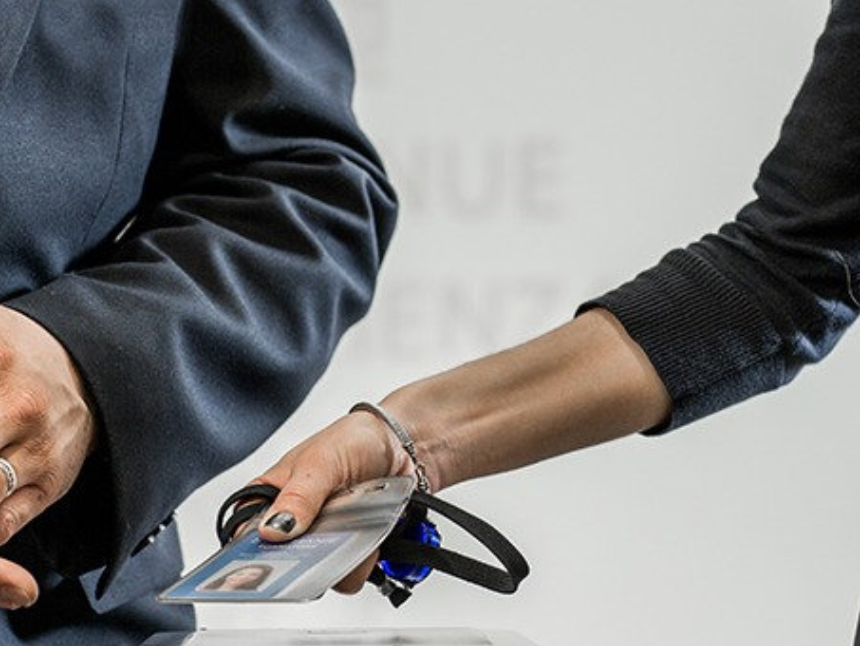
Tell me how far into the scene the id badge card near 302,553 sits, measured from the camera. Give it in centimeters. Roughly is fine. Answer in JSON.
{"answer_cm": 131}

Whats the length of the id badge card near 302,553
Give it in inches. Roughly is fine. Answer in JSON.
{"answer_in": 5}

